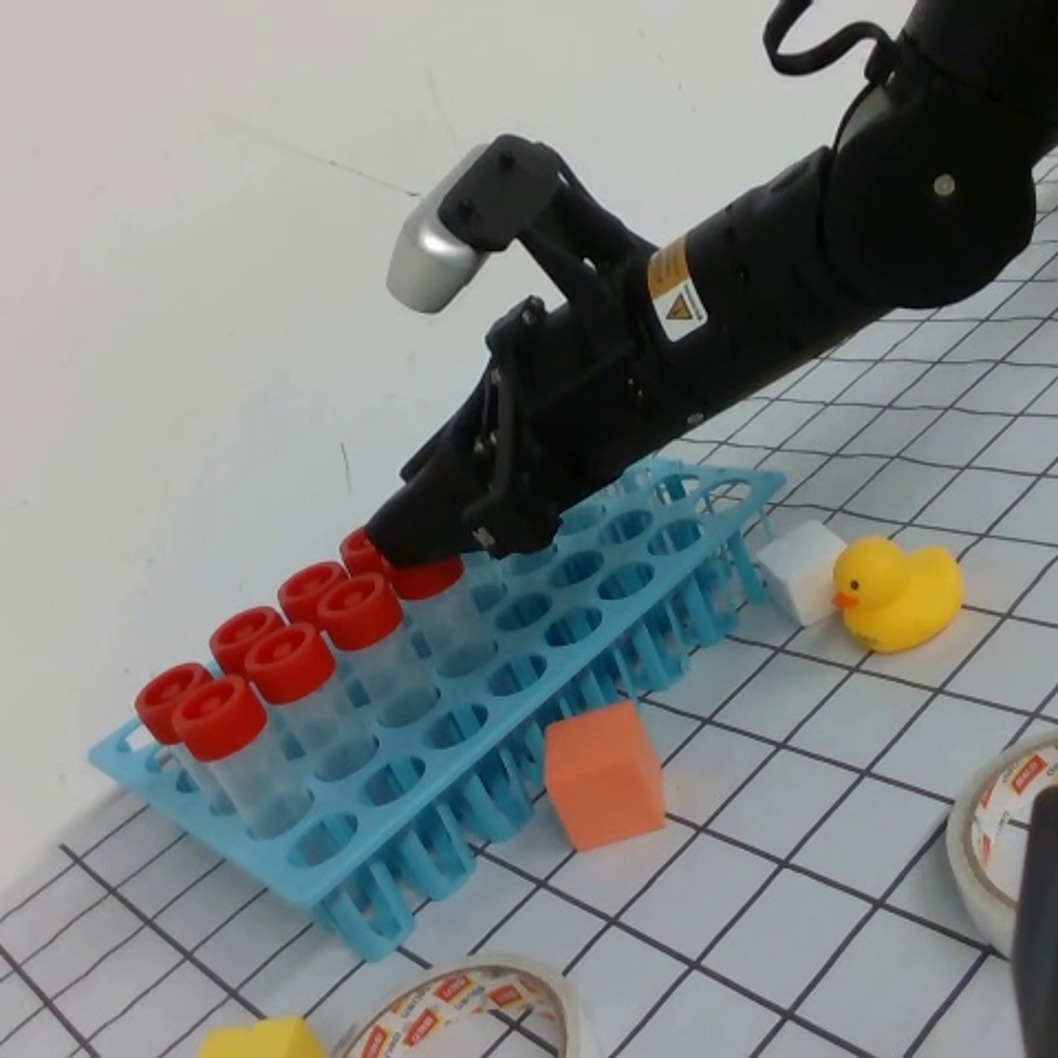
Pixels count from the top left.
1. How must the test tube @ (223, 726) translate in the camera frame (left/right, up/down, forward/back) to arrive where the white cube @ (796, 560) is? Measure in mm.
Right 210 mm, up 55 mm and forward 97 mm
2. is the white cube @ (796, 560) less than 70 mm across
Yep
